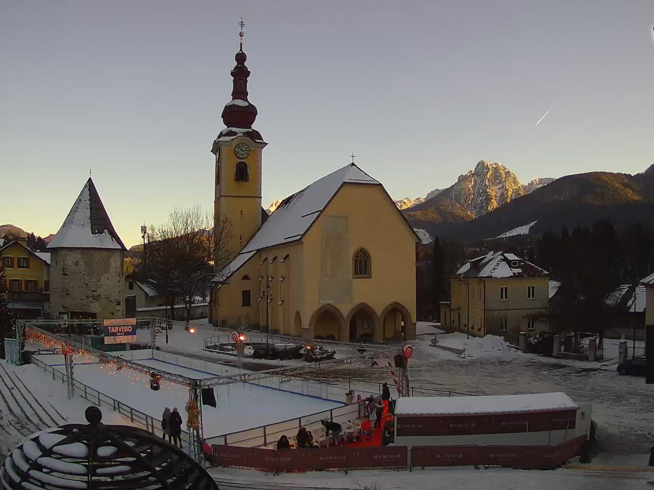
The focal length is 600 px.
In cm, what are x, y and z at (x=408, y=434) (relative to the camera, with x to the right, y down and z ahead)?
(219, 507, 1599)

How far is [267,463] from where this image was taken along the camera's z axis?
14.3m

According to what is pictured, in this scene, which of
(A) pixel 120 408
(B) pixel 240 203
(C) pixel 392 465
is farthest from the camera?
(B) pixel 240 203

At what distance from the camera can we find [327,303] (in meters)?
40.4

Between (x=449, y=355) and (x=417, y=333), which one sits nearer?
(x=449, y=355)

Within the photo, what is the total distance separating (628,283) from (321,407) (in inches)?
1992

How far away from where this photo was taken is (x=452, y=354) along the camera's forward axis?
3624 cm

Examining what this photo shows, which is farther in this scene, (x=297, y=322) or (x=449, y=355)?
(x=297, y=322)

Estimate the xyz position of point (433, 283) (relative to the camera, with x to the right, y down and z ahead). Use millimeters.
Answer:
(11804, 4297, 66106)

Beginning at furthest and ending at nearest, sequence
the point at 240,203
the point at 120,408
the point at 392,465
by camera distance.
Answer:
the point at 240,203
the point at 120,408
the point at 392,465

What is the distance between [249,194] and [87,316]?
19.3 meters

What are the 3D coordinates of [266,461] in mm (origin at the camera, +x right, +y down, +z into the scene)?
(-1430, 5167, 14302)

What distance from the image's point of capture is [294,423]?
58.5ft

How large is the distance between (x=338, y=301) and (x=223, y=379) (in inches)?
947

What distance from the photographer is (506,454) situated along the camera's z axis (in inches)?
566

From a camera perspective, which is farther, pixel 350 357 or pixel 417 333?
pixel 417 333

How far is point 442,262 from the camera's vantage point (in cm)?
6615

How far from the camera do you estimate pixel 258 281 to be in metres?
50.3

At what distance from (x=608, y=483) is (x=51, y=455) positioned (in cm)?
1136

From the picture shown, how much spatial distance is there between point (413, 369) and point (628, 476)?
18645 millimetres

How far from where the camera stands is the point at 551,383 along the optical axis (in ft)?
85.8

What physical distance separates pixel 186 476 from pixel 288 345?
32.4 m

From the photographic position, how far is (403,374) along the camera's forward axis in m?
21.0
